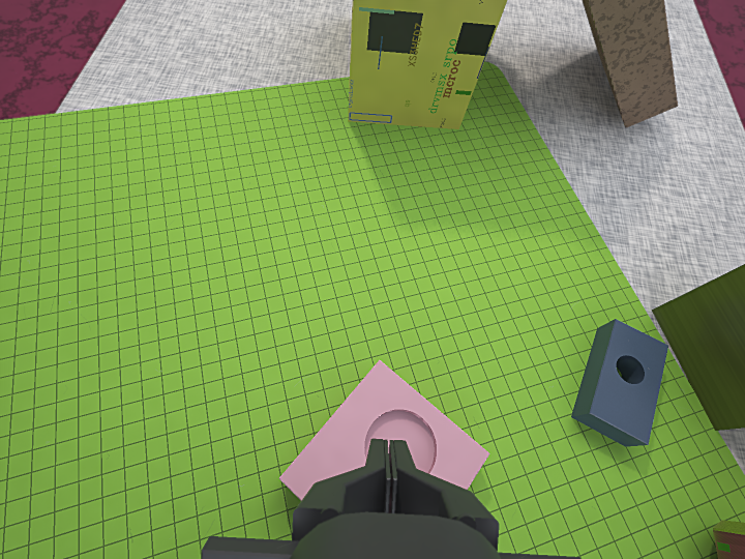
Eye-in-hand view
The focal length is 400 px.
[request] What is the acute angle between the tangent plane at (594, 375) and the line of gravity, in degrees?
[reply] 1
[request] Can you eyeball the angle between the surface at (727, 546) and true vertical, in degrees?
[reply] 16
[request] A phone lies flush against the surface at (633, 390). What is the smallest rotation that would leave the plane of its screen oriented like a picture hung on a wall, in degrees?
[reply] 90
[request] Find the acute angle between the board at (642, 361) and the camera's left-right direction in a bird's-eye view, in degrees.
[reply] 61
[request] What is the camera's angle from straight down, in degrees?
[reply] 26
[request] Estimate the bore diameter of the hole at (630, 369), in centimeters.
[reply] 1.6
